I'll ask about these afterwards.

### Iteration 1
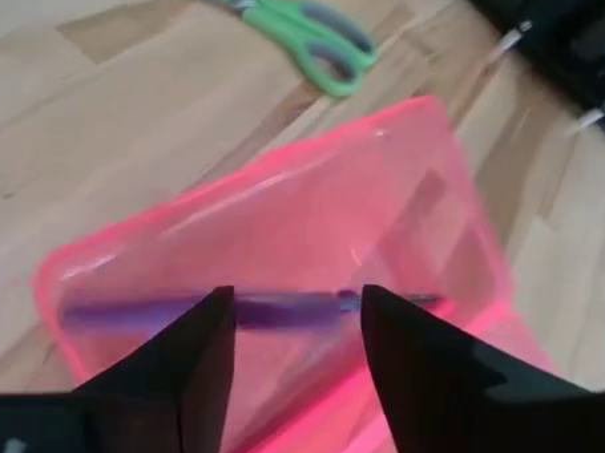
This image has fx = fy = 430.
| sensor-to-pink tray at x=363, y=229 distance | 260 mm |
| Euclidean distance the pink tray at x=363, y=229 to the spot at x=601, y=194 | 262 mm |
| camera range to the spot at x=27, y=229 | 175 mm |
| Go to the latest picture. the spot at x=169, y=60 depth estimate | 244 mm |

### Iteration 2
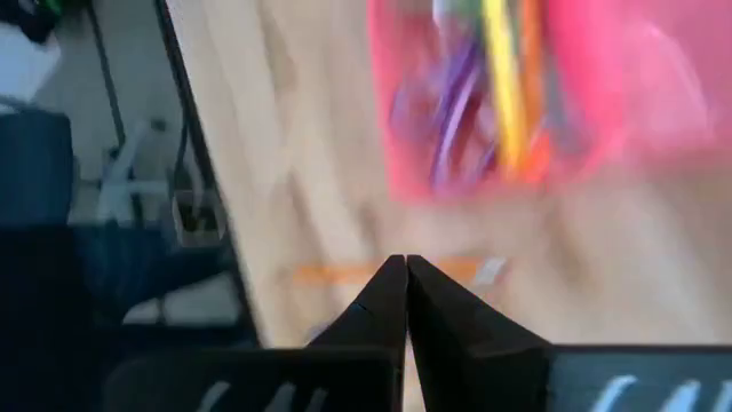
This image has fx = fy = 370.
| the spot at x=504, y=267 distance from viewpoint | 238 mm |
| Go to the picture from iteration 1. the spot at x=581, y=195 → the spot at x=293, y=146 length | 269 mm |
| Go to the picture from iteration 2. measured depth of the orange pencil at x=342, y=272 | 299 mm |
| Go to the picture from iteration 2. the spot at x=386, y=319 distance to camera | 66 mm |
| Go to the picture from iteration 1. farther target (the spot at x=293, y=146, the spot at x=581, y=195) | the spot at x=581, y=195 |
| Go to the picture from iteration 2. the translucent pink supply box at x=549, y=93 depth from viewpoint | 226 mm |
